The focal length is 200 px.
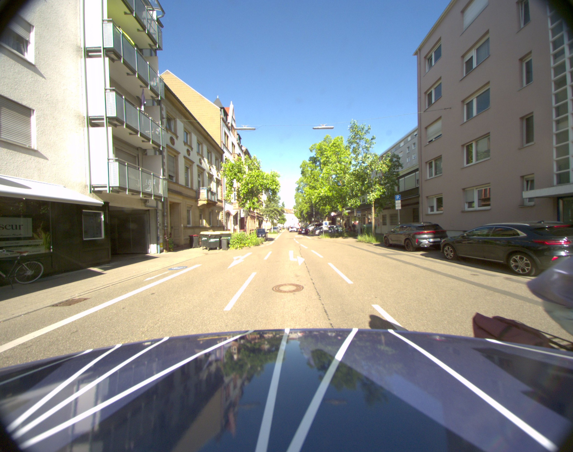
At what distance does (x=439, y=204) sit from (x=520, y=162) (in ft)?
23.7

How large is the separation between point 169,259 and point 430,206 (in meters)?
19.0

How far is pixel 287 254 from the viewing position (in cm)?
1183

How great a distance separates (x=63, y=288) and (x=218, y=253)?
26.4 feet

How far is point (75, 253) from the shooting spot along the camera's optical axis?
7740 mm

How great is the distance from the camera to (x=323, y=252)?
12.4m

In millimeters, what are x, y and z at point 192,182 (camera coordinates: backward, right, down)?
(-17210, -8139, -3941)

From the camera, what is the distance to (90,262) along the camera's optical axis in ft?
27.1

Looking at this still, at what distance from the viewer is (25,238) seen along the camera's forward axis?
622cm

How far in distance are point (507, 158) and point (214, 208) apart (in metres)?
22.5

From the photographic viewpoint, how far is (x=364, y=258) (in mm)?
9873

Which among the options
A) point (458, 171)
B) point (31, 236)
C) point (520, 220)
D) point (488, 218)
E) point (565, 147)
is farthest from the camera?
point (458, 171)

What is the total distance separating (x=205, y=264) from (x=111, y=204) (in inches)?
201

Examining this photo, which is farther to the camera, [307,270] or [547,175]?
[547,175]

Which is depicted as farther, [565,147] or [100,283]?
[565,147]

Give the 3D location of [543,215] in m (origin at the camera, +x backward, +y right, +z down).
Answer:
(-8.63, 10.99, -0.56)

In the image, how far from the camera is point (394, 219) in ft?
85.9

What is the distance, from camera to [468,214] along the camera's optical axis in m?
12.3

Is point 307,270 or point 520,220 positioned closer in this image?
point 307,270

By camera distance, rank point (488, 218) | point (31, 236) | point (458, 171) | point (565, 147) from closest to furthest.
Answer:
point (31, 236), point (565, 147), point (488, 218), point (458, 171)

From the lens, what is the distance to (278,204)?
4083 centimetres

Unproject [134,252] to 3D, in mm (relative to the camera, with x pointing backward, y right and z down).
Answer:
(-12309, -9338, 1469)

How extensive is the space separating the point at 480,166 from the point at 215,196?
65.6ft
